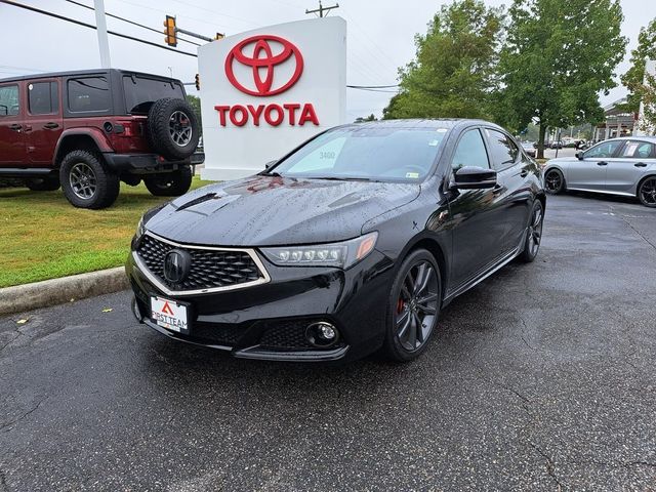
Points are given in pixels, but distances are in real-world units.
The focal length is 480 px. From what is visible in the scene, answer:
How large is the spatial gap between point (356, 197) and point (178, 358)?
4.97ft

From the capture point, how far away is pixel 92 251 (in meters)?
5.07

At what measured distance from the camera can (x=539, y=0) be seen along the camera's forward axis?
25469mm

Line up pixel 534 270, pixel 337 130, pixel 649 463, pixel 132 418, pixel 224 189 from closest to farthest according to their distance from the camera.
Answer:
pixel 649 463, pixel 132 418, pixel 224 189, pixel 337 130, pixel 534 270

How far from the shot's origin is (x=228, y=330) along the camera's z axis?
2.45m

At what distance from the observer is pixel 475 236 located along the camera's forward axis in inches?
141

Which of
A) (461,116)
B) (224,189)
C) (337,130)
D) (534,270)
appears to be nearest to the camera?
(224,189)

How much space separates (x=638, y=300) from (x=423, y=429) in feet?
9.59

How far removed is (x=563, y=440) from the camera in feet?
7.32

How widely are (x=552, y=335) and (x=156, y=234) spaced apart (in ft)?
9.05

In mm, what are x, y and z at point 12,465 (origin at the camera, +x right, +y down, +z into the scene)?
(-1379, 962, 2096)

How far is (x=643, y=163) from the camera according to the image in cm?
1051

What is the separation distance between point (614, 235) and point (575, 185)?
5348 mm

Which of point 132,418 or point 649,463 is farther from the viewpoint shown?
point 132,418

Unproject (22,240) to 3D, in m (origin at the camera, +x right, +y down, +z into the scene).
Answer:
(-3.55, -0.07, 5.55)

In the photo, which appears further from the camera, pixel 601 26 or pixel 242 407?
pixel 601 26

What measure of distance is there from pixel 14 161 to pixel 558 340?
8.60 meters

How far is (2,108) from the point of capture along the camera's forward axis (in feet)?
26.6

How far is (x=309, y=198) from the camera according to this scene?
9.57 feet

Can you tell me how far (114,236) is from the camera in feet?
19.3

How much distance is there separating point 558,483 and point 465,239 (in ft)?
5.92

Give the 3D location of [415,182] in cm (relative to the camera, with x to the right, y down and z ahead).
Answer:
(58, -42, 320)

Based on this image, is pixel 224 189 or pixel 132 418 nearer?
pixel 132 418
